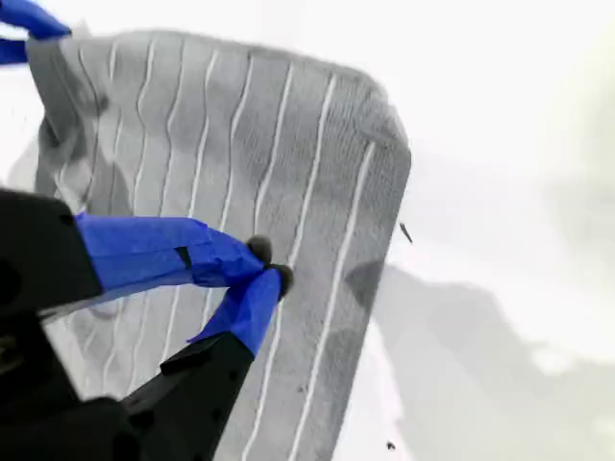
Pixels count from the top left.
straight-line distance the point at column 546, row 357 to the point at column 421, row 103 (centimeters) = 9.4
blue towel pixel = not in view
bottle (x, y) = bottle not visible
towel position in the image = column 241, row 126
